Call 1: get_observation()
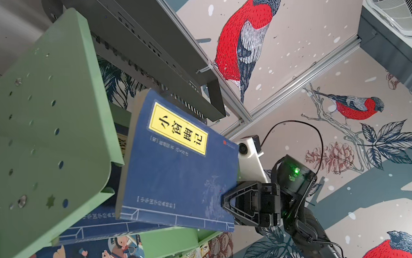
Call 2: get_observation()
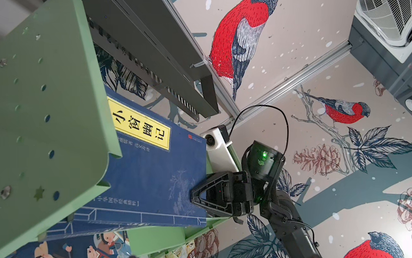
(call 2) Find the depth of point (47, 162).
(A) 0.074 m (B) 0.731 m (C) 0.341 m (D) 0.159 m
D
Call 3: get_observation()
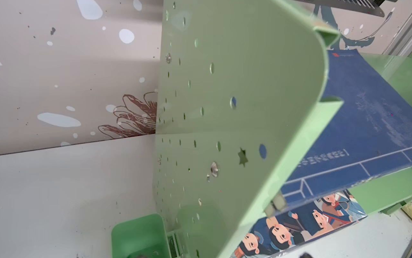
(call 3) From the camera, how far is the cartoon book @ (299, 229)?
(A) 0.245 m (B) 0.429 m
A
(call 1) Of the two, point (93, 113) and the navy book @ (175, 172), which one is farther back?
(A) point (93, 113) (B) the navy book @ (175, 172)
B
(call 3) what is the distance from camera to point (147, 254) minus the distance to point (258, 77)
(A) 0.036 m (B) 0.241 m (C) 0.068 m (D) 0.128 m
B
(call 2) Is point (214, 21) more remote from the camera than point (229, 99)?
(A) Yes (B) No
B
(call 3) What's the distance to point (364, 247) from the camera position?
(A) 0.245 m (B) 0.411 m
B
